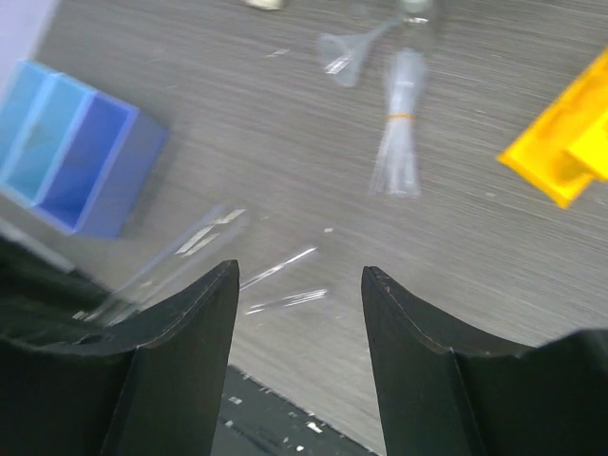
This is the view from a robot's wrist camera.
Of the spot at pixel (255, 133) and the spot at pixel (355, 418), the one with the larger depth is the spot at pixel (255, 133).
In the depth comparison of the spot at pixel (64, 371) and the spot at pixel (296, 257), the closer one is the spot at pixel (64, 371).
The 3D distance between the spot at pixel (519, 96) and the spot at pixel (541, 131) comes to 50 mm.
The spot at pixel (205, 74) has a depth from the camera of 502 mm.
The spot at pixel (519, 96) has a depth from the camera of 384 mm.
